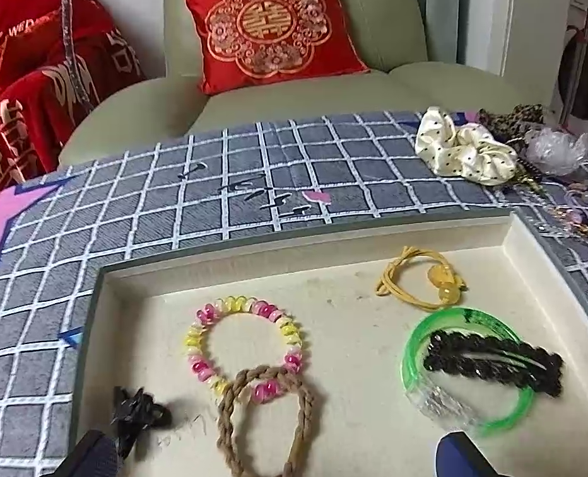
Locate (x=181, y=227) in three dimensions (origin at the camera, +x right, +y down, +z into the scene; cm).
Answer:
(-8.9, -1.0, 30.2)

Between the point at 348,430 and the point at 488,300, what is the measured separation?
0.424 feet

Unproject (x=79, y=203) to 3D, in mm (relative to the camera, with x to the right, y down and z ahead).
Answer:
(-216, -45, 355)

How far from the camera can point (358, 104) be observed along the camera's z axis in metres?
0.737

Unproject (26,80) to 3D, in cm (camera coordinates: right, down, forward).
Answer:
(-57.7, -39.5, 67.3)

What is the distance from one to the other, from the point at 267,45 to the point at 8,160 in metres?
0.658

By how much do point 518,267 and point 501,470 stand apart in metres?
0.151

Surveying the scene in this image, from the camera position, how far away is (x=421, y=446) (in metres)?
0.160

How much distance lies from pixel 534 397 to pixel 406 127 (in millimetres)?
332

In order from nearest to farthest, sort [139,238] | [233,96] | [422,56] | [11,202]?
[139,238] → [11,202] → [233,96] → [422,56]

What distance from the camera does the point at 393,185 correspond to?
0.331m

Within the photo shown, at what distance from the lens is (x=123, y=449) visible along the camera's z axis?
0.513 feet

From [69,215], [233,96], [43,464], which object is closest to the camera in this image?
[43,464]

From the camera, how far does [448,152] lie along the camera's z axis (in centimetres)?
33.5

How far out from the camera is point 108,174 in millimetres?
398

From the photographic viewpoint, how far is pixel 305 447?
163mm

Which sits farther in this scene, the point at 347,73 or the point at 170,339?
the point at 347,73

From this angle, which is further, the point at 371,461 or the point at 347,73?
the point at 347,73

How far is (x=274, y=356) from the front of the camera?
0.203 metres

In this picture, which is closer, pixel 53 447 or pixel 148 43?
pixel 53 447

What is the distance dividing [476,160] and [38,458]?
0.396 meters

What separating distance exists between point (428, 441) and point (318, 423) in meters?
0.056

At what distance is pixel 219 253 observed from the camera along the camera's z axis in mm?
234
